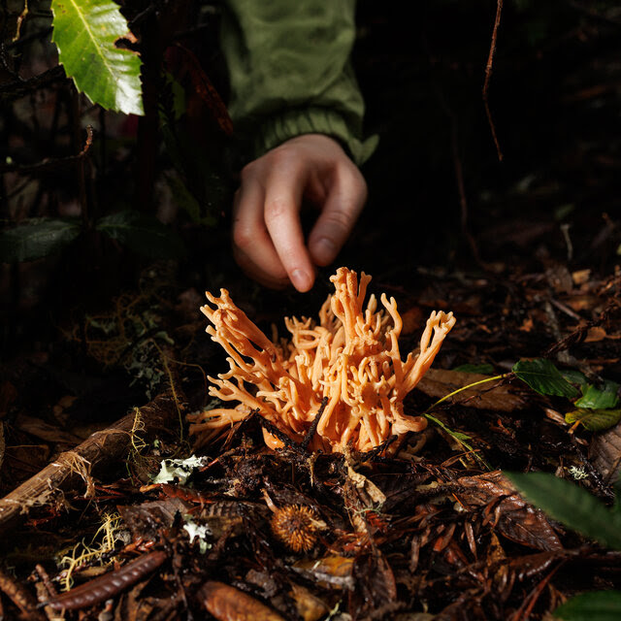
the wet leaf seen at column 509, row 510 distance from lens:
311 millimeters
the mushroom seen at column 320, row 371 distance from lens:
357 millimeters
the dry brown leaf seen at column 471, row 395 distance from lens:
379 millimeters
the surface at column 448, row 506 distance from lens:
316 millimeters
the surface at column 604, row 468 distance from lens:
337 millimeters
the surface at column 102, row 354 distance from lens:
421 millimeters
